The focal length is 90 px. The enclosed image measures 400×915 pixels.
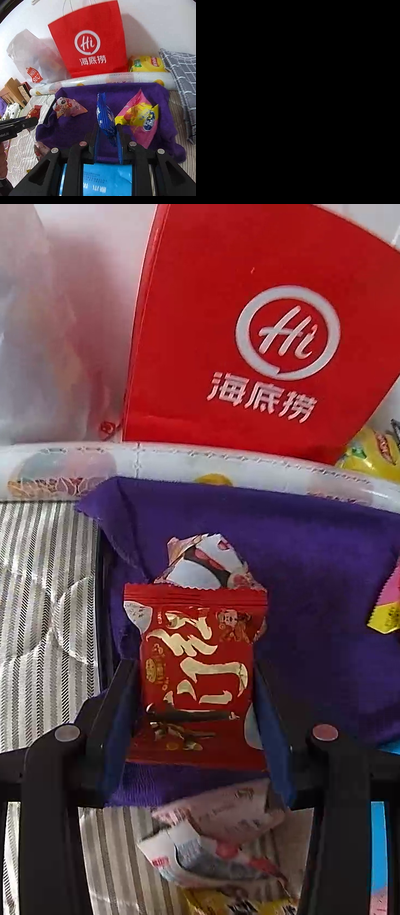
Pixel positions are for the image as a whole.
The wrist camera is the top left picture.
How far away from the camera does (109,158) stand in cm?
13.9

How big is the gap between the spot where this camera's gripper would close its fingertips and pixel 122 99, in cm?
14.4

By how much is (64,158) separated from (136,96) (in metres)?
0.18

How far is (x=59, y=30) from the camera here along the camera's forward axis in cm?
21.8

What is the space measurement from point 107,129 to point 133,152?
0.04 meters

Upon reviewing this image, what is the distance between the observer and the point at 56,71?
0.35 meters

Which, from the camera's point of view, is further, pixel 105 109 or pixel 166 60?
pixel 166 60

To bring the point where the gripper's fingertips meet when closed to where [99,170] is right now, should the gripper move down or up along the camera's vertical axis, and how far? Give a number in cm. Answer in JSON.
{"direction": "down", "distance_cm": 6.7}

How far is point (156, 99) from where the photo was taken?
0.20 meters

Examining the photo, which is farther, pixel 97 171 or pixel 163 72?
pixel 163 72

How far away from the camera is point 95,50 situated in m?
0.26

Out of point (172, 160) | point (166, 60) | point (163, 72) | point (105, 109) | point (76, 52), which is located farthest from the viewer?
point (76, 52)

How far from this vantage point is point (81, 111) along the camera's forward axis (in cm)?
26.1

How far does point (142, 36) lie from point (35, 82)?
51.9 centimetres

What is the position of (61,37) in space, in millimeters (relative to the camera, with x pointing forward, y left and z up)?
(241, 125, 197)

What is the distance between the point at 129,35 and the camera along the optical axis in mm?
288

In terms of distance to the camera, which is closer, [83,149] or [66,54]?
[83,149]

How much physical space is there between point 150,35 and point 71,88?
1.205 ft

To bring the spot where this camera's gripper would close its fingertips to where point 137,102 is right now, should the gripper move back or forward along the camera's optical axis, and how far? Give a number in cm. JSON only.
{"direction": "forward", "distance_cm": 5.2}

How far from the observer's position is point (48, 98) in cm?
37.8

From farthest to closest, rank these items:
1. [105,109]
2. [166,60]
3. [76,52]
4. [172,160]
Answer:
[76,52]
[166,60]
[105,109]
[172,160]

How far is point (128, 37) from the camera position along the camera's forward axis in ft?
0.97

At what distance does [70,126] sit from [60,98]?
8.3 centimetres

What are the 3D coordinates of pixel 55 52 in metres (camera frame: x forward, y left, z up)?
(0.344, 0.194, 0.203)

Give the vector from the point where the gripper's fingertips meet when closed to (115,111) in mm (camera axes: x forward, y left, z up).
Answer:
(112, -30, 7)

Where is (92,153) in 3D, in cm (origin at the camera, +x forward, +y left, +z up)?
(7.0, 0.6, -4.7)
